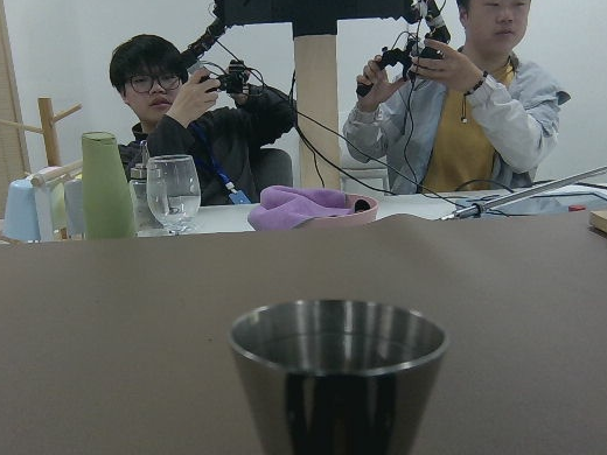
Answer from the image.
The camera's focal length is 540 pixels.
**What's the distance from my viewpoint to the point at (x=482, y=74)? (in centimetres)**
about 127.2 cm

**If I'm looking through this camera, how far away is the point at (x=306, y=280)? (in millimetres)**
about 521 mm

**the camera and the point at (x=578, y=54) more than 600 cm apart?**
nope

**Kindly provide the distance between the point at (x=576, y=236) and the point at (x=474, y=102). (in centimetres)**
about 75.7 cm

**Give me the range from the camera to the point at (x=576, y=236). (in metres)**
about 0.622 m

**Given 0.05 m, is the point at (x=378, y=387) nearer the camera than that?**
nope

